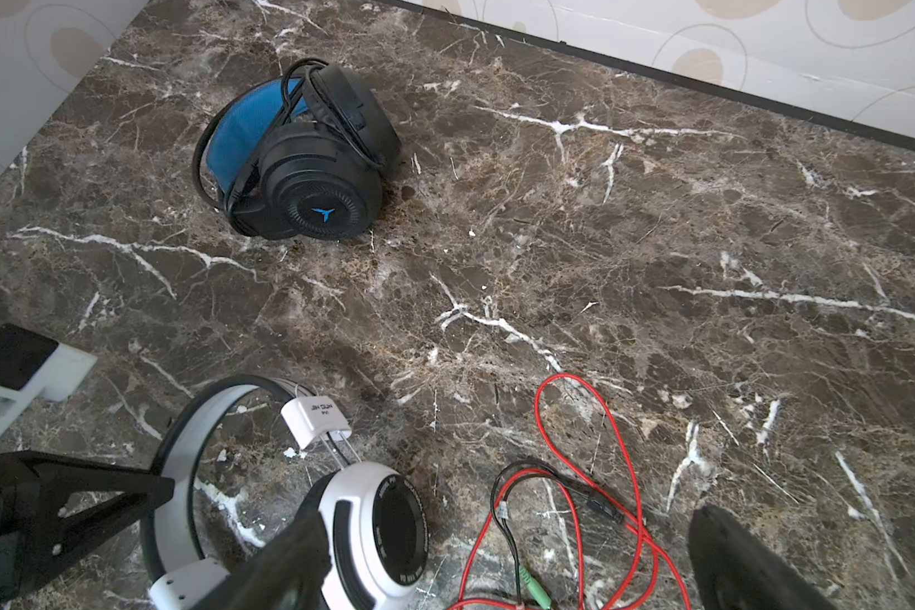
### Which way, rightward or leftward in the camera's view, must the green plug be slid to knock into the black headphones?
Leftward

### Listing the black headphones and the green plug by position from left to right, someone accidentally reversed the order. Which ended up first, the green plug or the black headphones?
The green plug

### Sweeping upward from the bottom border of the picture, would the green plug be reached before the black headphones?
Yes

